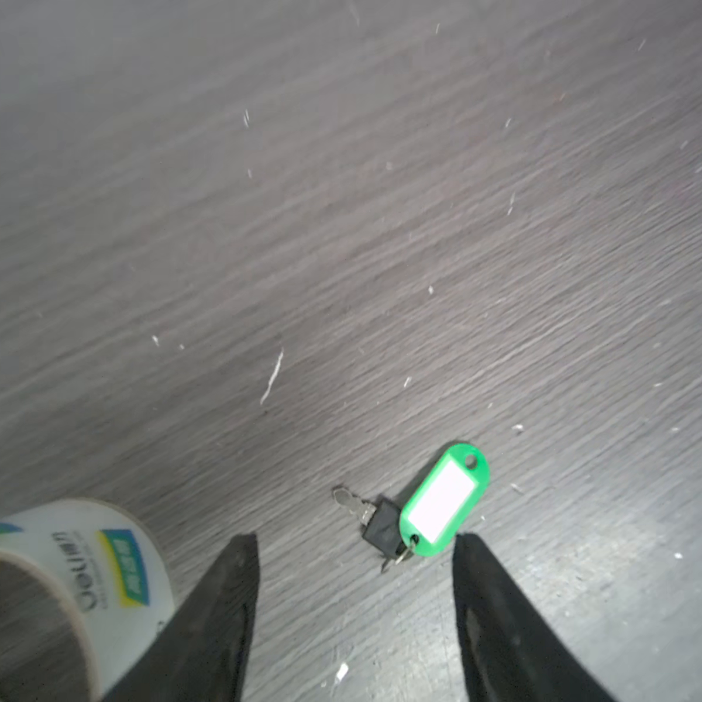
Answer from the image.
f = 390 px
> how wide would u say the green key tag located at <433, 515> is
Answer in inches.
About 0.9 inches.
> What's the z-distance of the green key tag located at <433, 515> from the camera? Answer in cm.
About 16.7 centimetres.
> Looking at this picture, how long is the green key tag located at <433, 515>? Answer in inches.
About 1.9 inches.
